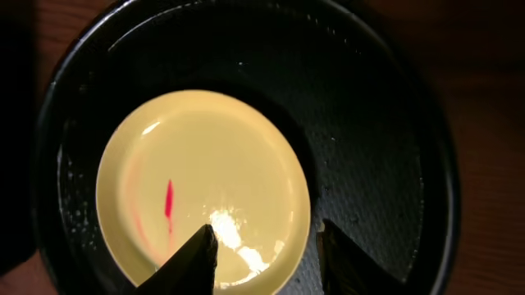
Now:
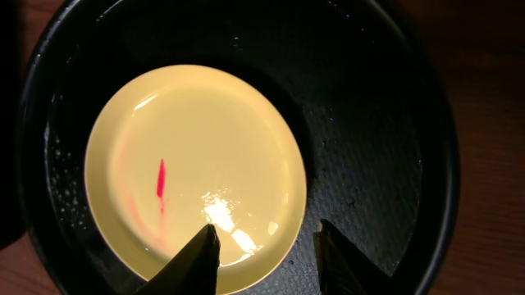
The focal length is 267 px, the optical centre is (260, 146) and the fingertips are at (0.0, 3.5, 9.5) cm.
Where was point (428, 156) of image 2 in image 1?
[429, 174]
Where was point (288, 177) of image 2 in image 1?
[293, 196]
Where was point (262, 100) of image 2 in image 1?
[264, 121]
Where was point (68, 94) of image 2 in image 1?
[81, 120]
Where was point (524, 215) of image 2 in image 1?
out of view
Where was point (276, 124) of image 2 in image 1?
[280, 144]
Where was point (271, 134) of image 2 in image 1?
[275, 154]
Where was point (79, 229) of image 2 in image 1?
[89, 250]
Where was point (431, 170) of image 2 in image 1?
[432, 188]
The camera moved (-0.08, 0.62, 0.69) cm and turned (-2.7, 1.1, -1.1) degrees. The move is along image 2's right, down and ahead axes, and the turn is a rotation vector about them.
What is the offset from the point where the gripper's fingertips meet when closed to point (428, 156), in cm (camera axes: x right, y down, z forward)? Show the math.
In image 1: (429, 174)
Lens distortion: small
With the camera's turn undone = (429, 174) rotated by (2.7, -1.1, 1.1) degrees = (421, 164)
Disparity in y = 164 − 156 = 8 px, too small to triangulate
Depth ≈ 18.2 cm
Right of the camera = (x − centre x) × depth / focal length = (428 − 260) × 18.2 / 267 = 11.5 cm
Down from the camera = (y − centre y) × depth / focal length = (156 − 146) × 18.2 / 267 = 0.7 cm
From the fingertips = (right, down, depth) − fingertips = (11.5, 0.7, 18.2) − (0.0, 3.5, 9.5) = (11.5, -2.8, 8.7) cm
Between the fingers? no
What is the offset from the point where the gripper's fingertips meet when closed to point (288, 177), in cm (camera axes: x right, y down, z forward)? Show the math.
In image 1: (293, 196)
Lens distortion: small
With the camera's turn undone = (293, 196) rotated by (2.7, -1.1, 1.1) degrees = (287, 184)
Disparity in y = 184 − 177 = 7 px, too small to triangulate
Depth ≈ 20.3 cm
Right of the camera = (x − centre x) × depth / focal length = (288 − 260) × 20.3 / 267 = 2.1 cm
Down from the camera = (y − centre y) × depth / focal length = (177 − 146) × 20.3 / 267 = 2.4 cm
From the fingertips = (right, down, depth) − fingertips = (2.1, 2.4, 20.3) − (0.0, 3.5, 9.5) = (2.1, -1.1, 10.8) cm
Between the fingers? no
